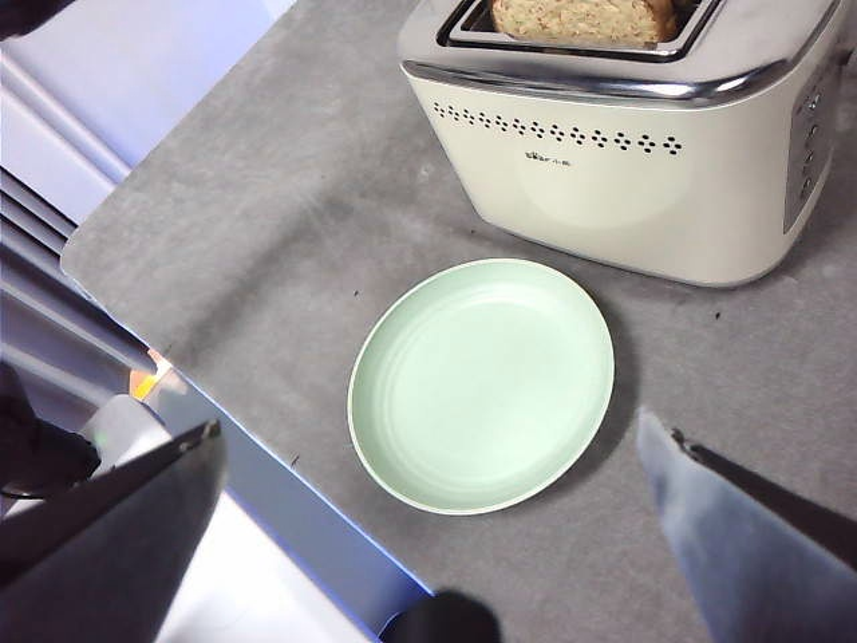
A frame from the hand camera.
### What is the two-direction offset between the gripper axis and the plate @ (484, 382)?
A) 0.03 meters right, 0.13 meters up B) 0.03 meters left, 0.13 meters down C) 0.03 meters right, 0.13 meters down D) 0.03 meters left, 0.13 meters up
C)

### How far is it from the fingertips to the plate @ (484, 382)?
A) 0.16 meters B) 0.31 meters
B)

